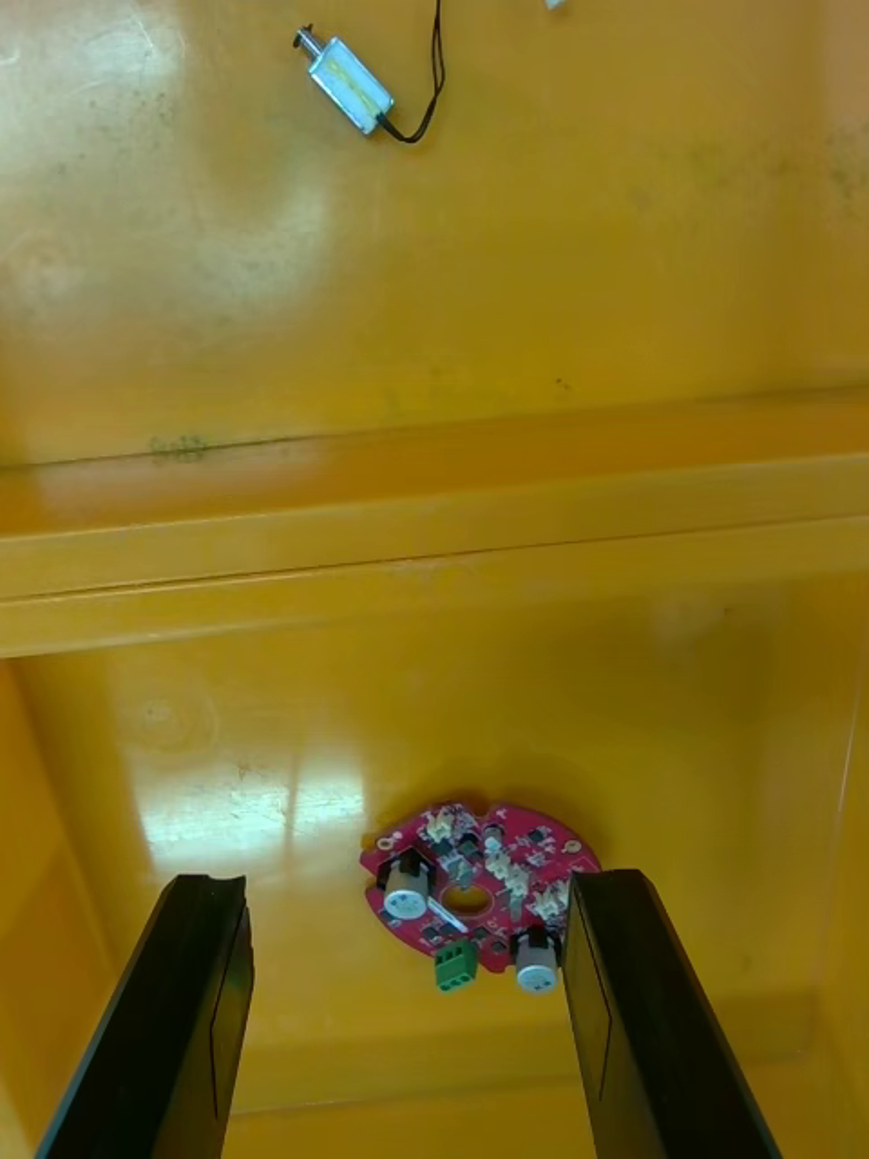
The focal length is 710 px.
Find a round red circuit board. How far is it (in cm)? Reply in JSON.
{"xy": [515, 866], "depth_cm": 26.4}
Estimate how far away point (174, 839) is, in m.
0.272
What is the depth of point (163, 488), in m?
0.191
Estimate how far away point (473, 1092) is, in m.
0.326
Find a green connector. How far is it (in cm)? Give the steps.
Position in the image: (457, 964)
Endpoints: (435, 966), (477, 966)
Span in the image = 477 − 435 = 42 px
True span ≈ 1.7 cm
Distance from the camera = focal length × true span ÷ span in the image = 710 × 1.7 ÷ 42 = 28.7 cm
